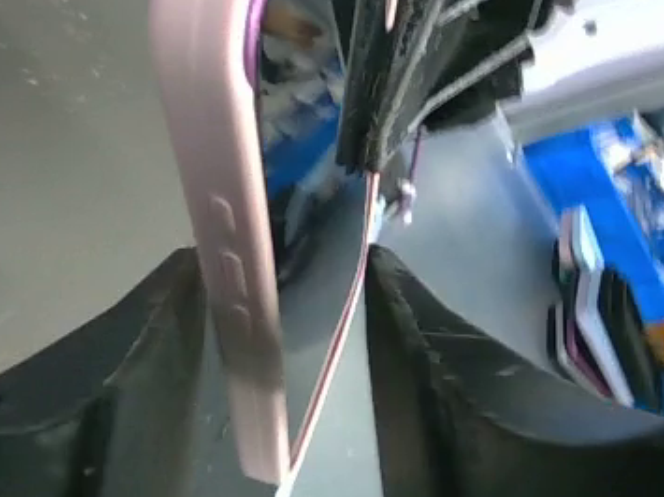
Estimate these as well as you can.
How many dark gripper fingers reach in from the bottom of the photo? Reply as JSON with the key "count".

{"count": 2}

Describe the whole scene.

Two dark gripper fingers reach in from the bottom, with a pale pink phone case between them, seen from its side. Behind it is a grey surface with a stack of thin cases or similar items on the right and blue containers holding various things. The background is blurry, and some black items are at the top.

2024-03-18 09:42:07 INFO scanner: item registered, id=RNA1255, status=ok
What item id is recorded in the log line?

RNA1255

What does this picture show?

A pale pink phone case is seen edge-on between two dark gripper fingers above a grey surface, with more items in the background.

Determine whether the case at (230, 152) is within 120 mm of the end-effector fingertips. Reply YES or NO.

YES

